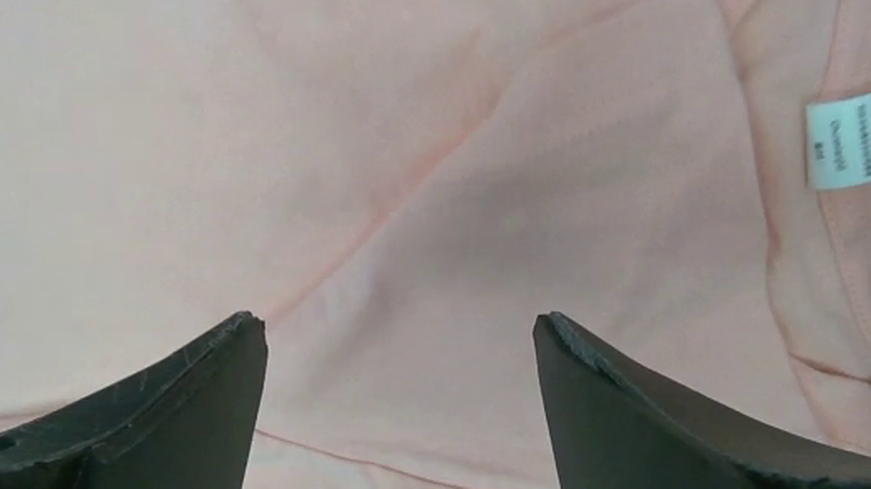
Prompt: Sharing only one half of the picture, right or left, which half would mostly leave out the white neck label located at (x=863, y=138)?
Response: Left.

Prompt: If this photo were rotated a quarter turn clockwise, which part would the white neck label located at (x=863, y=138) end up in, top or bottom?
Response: Bottom.

